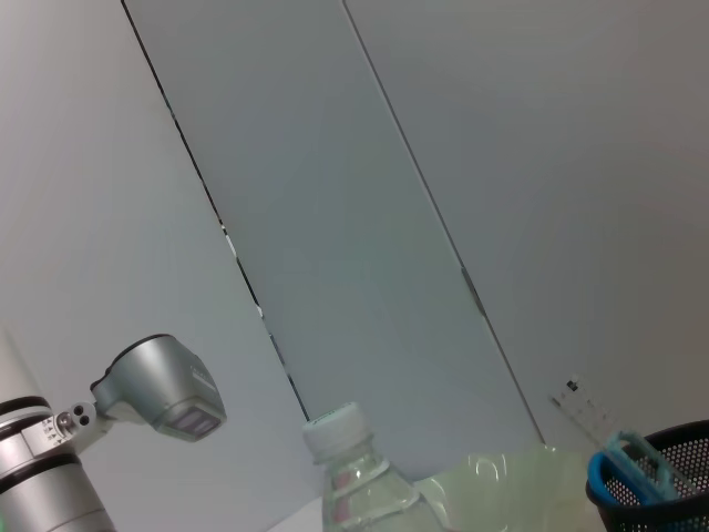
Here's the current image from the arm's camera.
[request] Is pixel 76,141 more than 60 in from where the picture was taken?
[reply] no
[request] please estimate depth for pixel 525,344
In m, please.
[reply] ~0.594 m
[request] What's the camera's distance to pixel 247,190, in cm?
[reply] ~86.1 cm
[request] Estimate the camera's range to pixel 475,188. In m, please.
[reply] ~0.578 m
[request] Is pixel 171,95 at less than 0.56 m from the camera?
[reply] no
